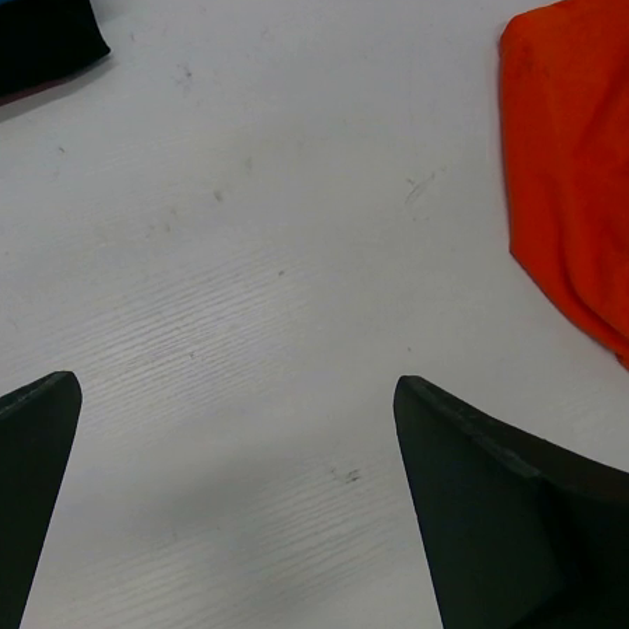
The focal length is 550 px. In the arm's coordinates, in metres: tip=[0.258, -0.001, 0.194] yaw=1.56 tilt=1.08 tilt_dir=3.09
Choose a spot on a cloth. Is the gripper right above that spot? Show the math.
Cloth: at (39, 38)
Spot straight below the gripper: (221, 411)
Error right in the picture ≈ -0.110 m
Error up in the picture ≈ 0.209 m
Picture right, in the arm's axes = (cos(yaw), sin(yaw)) = (cos(1.56), sin(1.56)) = (0.011, 1.000)
Picture up, in the arm's axes = (-sin(yaw), cos(yaw)) = (-1.000, 0.011)
Move = error right × picture right + error up × picture up = -0.110 × (0.011, 1.000) + 0.209 × (-1.000, 0.011) = (-0.210, -0.108) m
Target = tip + move = (0.258, -0.001) + (-0.210, -0.108) = (0.048, -0.109) m
Distance to move = √((-0.210)² + (-0.108)²) = 0.236 m
Lined up (within 0.02 m)? 0.236 ≥ 0.02, so no
